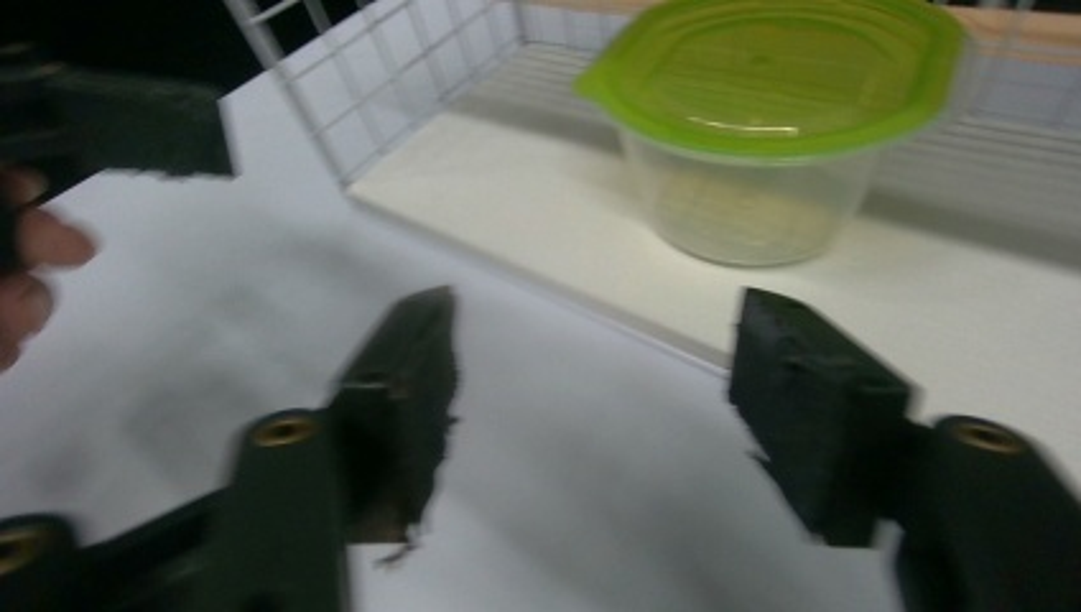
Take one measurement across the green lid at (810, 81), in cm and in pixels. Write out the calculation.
Physical size ≈ 10.4 cm
Edge pixels: (577, 81), (949, 81)
Apparent size = 949 − 577 = 372 px
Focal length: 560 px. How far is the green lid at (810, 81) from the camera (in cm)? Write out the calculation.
Depth = focal length × physical size ÷ apparent size = 560 × 10.4 ÷ 372 = 15.7 cm
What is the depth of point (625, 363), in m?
0.199
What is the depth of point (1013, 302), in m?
0.169
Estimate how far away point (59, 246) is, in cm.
14.9
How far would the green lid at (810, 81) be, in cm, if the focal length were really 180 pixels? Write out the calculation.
Depth = focal length × physical size ÷ apparent size = 180 × 10.4 ÷ 372 = 5.0 cm
